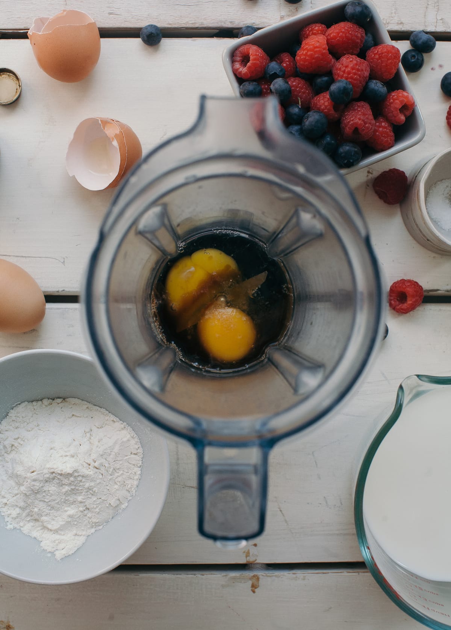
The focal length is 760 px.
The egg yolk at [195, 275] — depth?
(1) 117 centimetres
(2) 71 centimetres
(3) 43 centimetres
3
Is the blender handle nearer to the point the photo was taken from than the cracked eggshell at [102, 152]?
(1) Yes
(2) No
1
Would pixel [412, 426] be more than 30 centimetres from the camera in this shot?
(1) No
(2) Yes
2
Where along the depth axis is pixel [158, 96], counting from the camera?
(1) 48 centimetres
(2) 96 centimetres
1
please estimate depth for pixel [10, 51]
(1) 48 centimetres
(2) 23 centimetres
1
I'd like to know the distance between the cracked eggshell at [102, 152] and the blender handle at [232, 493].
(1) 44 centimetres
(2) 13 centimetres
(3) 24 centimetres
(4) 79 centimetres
3
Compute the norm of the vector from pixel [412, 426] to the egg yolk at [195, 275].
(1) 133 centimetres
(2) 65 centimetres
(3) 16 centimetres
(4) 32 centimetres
3
